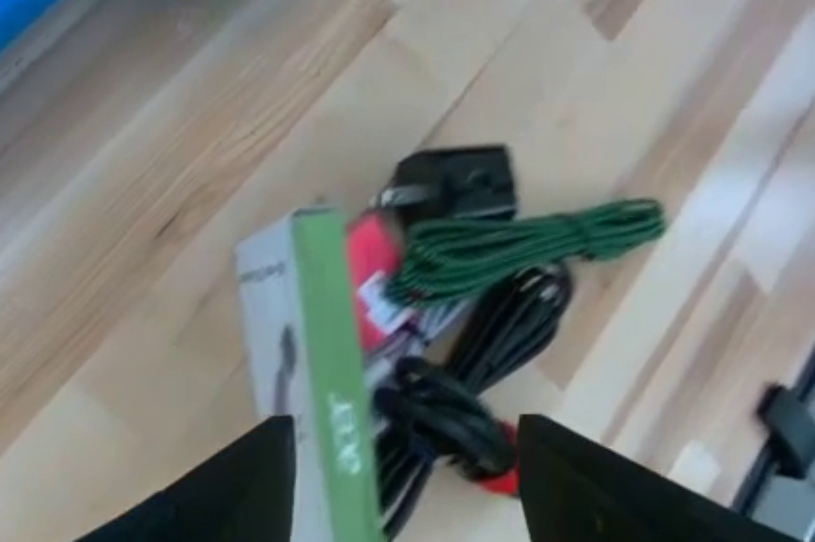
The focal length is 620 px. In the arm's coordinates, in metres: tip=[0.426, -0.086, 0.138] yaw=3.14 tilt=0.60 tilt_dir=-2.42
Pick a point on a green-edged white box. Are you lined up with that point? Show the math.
Green-edged white box: at (298, 304)
Where the gripper would land if lowered straight down: (215, 398)
Offset right in the image ≈ 0.001 m
Offset up in the image ≈ 0.029 m
Image right, in the arm's axes = (cos(yaw), sin(yaw)) = (cos(3.14), sin(3.14)) = (-1.000, 0.002)
Image up, in the arm's axes = (-sin(yaw), cos(yaw)) = (-0.002, -1.000)
Move = offset right × image right + offset up × image up = 0.001 × (-1.000, 0.002) + 0.029 × (-0.002, -1.000) = (-0.001, -0.029) m
Target = tip + move = (0.426, -0.086) + (-0.001, -0.029) = (0.425, -0.115) m
Distance to move = √((-0.001)² + (-0.029)²) = 0.029 m
Lined up (within 0.02 m)? 0.029 ≥ 0.02, so no
